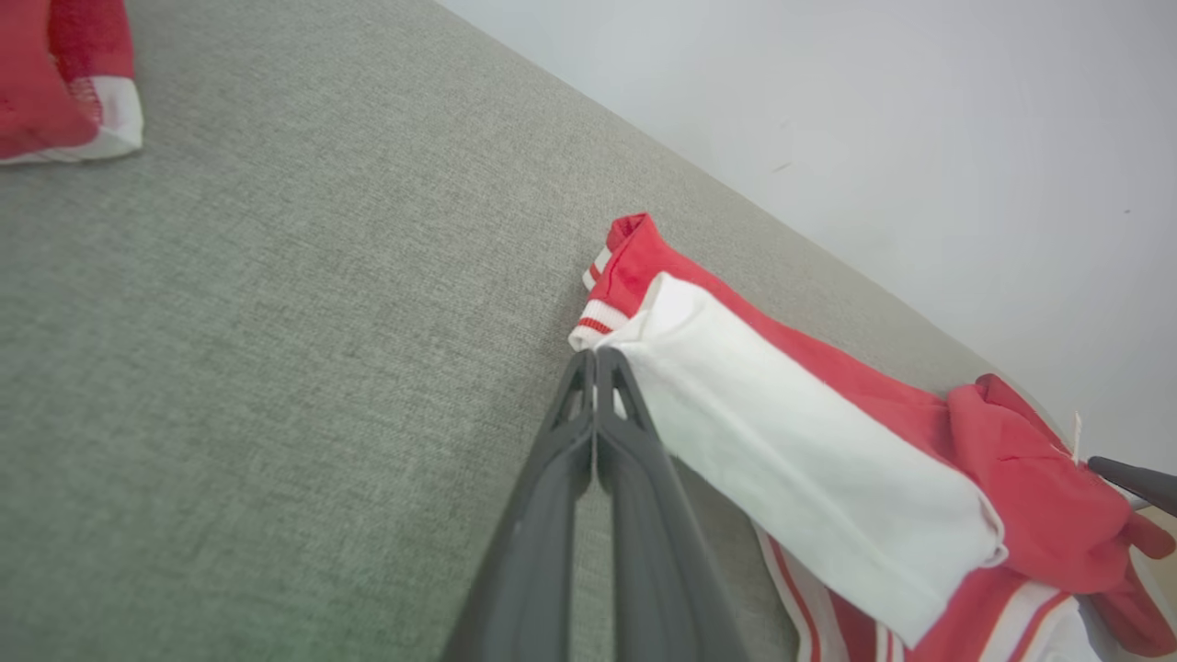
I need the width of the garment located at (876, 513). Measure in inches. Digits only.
1.7

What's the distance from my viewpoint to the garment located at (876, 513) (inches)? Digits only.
4.8

